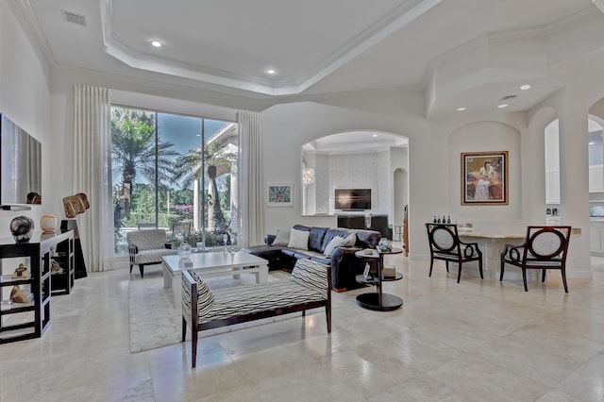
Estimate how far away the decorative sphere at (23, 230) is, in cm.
312.9
